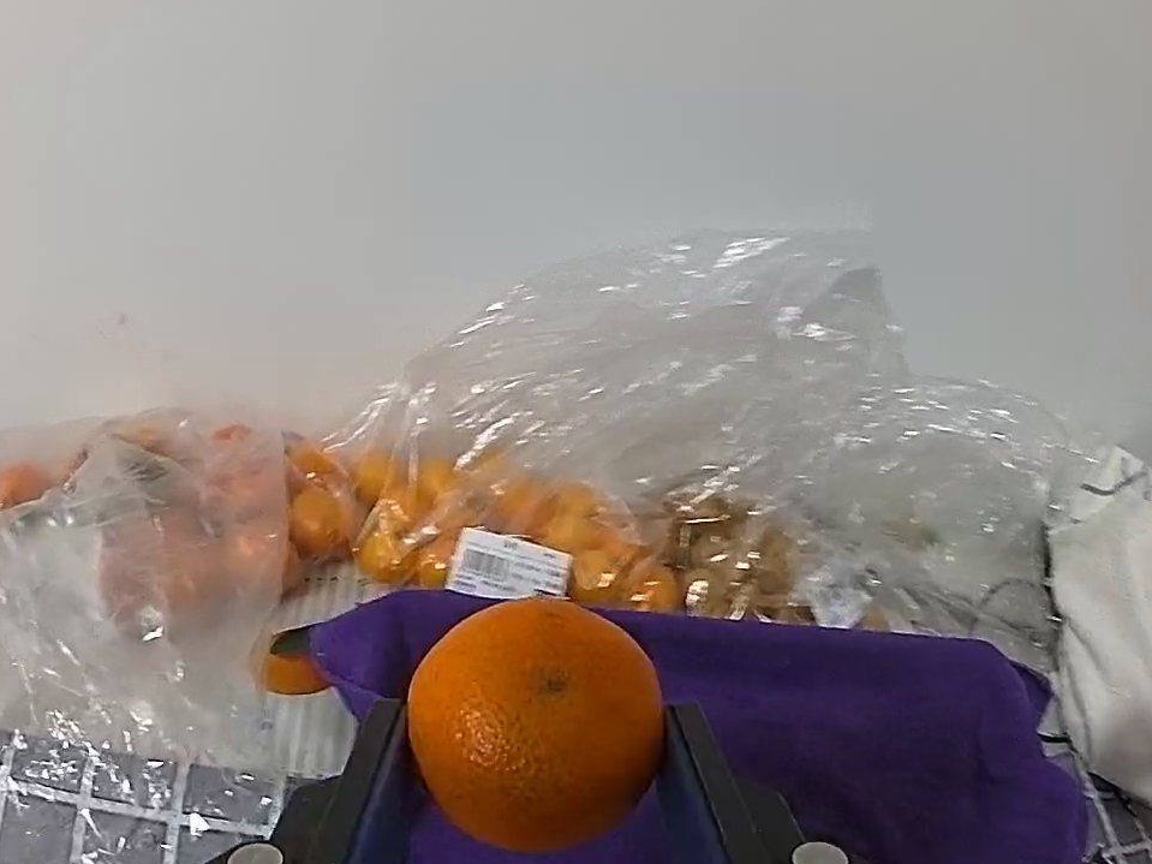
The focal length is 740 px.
Query: What's the grasp width for the large orange at [536, 726] in millimeters?
Result: I'd put it at 38mm.
Query: How far does the large orange at [536, 726] lie from the point of view of this shot in millimeters?
Result: About 102mm from the camera.
